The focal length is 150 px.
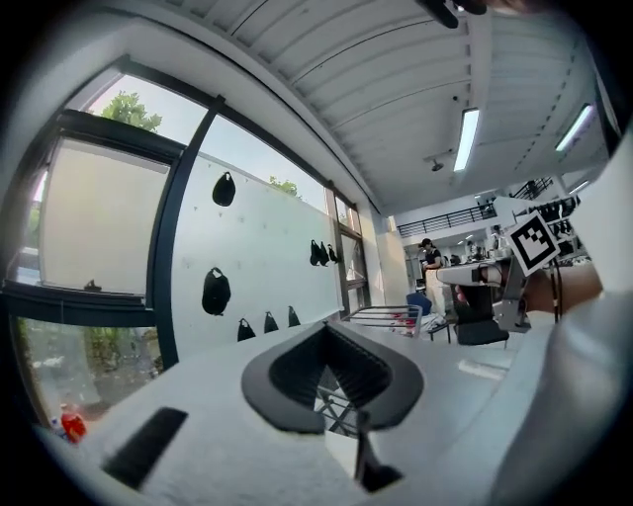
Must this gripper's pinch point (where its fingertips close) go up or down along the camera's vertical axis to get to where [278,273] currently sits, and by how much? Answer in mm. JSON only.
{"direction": "down", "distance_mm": 129}

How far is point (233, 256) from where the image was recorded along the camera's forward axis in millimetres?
847

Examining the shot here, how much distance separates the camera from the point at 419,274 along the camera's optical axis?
2670 millimetres

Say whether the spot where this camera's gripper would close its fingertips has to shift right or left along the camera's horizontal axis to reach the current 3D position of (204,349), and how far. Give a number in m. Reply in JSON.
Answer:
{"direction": "left", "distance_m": 0.615}

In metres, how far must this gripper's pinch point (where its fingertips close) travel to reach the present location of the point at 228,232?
0.96

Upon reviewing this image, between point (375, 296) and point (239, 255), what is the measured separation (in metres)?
2.30

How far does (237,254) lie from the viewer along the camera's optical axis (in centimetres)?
87.2

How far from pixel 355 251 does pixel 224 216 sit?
2188 millimetres

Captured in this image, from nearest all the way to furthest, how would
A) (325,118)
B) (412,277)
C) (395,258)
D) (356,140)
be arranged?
(325,118)
(356,140)
(395,258)
(412,277)

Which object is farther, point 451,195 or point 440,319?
point 451,195

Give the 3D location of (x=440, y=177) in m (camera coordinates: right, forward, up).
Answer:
(2.503, 2.485, 1.528)

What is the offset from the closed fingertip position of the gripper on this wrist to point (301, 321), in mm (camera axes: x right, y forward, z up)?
(-184, 1091, -565)

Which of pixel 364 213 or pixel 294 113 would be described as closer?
pixel 294 113

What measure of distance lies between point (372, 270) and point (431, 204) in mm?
2390

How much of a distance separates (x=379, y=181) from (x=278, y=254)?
8.361ft

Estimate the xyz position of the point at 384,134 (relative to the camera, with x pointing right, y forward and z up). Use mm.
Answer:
(831, 1621, 1533)

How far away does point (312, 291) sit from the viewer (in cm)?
141.0

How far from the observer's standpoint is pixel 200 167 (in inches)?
28.20

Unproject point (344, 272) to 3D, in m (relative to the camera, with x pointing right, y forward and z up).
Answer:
(0.291, 1.870, -0.287)

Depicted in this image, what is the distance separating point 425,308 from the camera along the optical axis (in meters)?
1.69

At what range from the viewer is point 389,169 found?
2.34 metres

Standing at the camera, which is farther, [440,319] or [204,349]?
[440,319]

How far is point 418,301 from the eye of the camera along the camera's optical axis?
179.2 cm

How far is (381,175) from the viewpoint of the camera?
8.245 ft

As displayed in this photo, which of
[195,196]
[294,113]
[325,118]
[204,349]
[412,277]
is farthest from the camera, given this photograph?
[412,277]

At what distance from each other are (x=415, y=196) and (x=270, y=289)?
12.824 feet

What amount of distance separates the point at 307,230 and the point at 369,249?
152.7 centimetres
